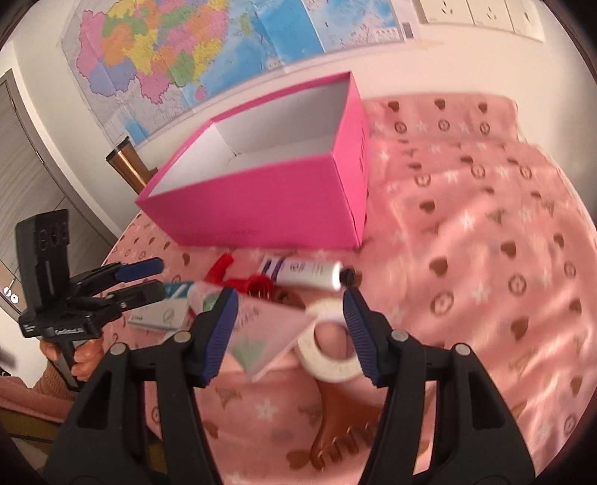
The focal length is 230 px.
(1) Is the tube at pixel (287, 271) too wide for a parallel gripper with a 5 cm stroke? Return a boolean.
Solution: false
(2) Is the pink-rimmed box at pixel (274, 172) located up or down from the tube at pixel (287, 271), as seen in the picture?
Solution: up
